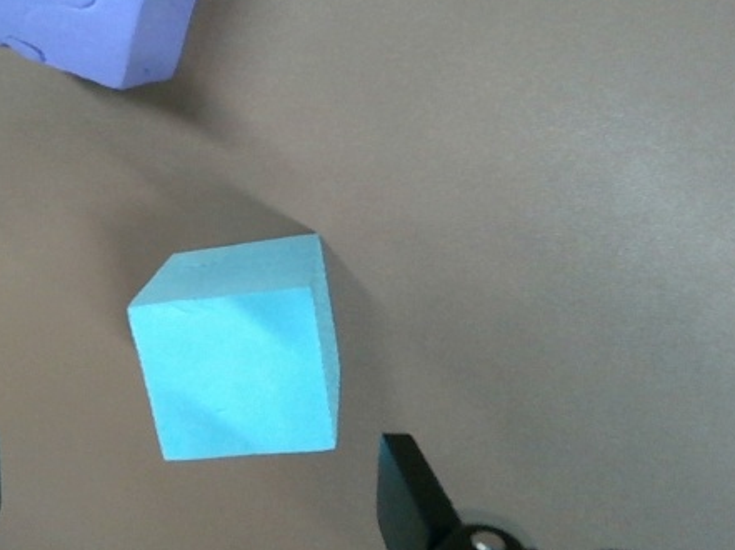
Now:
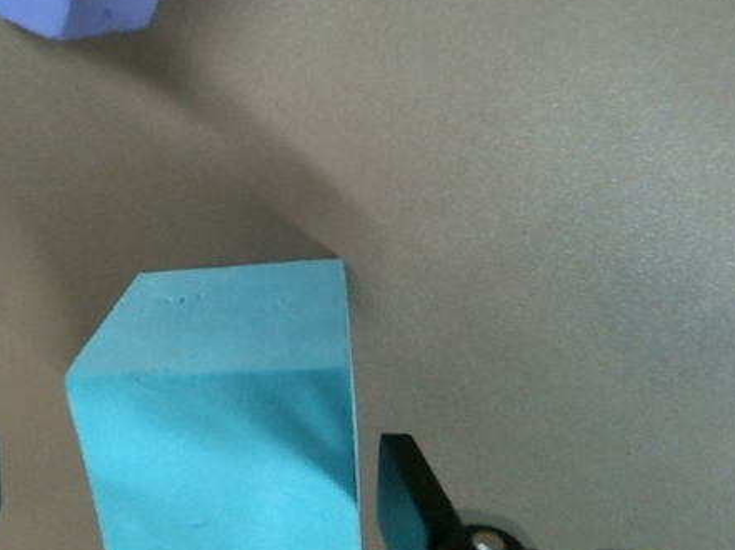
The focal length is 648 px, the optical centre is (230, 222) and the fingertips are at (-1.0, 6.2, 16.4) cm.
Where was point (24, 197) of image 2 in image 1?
[89, 202]
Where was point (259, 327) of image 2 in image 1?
[256, 272]
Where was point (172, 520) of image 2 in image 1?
[203, 408]
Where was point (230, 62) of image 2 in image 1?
[230, 98]
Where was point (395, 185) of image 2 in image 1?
[351, 178]
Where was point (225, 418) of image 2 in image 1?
[236, 330]
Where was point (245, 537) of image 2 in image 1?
[253, 416]
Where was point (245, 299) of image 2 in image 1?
[247, 260]
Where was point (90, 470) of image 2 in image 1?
[146, 375]
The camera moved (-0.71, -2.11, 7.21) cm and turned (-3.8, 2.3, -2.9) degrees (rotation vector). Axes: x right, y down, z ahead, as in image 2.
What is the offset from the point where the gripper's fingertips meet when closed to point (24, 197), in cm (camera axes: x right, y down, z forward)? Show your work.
In image 1: (89, 202)
Lens distortion: small
Corrected for the turn = (89, 202) rotated by (3.8, -2.3, 2.9) degrees = (63, 151)
Disparity in y = 151 − 197 = -46 px
Pixels from centre = 151 − 222 = -71 px
Depth = (focal length × move down − pixels from centre × move ahead) / disparity = (648 × (-2.11) − (-71) × 7.21) / (-46) = (-1367.28 − (-511.91)) / (-46) = -855.37 / (-46) = 18.6 cm
Right of the camera = (x − centre x) × depth / focal length = (24 − 230) × 18.6 / 648 = -5.9 cm
Down from the camera = (y − centre y) × depth / focal length = (197 − 222) × 18.6 / 648 = -0.7 cm
From the fingertips = (right, down, depth) − fingertips = (-5.9, -0.7, 18.6) − (-1.0, 6.2, 16.4) = (-4.9, -6.9, 2.2) cm
If I closed now, would that point be between the fingertips? no
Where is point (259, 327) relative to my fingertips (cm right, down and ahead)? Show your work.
In image 1: (256, 272)
Lens distortion: small
Corrected for the turn = (256, 272) rotated by (3.8, -2.3, 2.9) degrees = (228, 230)
Disparity in y = 230 − 327 = -97 px
Pixels from centre = 230 − 222 = 8 px
Depth = (focal length × move down − pixels from centre × move ahead) / disparity = (648 × (-2.11) − 8 × 7.21) / (-97) = (-1367.28 − 57.68) / (-97) = -1424.96 / (-97) = 14.7 cm
Right of the camera = (x − centre x) × depth / focal length = (259 − 230) × 14.7 / 648 = 0.7 cm
Down from the camera = (y − centre y) × depth / focal length = (327 − 222) × 14.7 / 648 = 2.4 cm
From the fingertips = (right, down, depth) − fingertips = (0.7, 2.4, 14.7) − (-1.0, 6.2, 16.4) = (1.7, -3.8, -1.7) cm
If I closed now, would that point be between the fingertips? no
